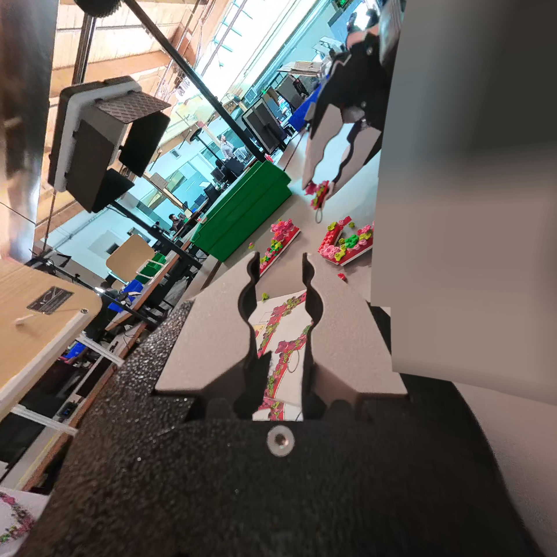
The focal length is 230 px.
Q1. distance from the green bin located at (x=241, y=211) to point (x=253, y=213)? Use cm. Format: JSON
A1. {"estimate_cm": 3.1}

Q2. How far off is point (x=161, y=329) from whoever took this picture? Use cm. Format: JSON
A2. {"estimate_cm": 8.2}

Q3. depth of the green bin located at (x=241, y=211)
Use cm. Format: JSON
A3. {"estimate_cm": 59.0}

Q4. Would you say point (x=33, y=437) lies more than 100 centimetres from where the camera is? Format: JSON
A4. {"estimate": true}

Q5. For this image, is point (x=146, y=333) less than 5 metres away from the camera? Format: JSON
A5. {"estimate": true}

